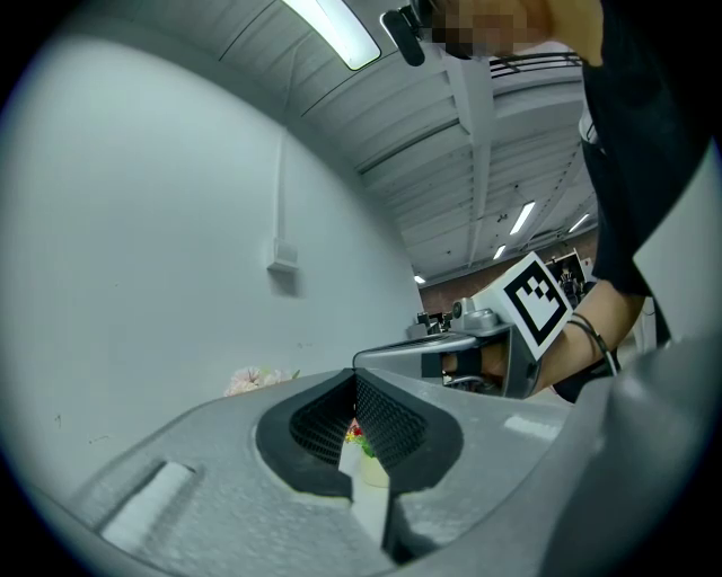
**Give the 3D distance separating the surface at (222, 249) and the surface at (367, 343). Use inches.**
25.6 in

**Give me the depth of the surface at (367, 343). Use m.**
0.751 m

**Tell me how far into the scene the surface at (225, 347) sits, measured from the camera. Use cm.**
29.8 cm

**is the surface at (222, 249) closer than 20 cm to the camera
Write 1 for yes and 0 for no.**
0

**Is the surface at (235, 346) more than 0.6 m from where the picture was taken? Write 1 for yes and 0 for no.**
0

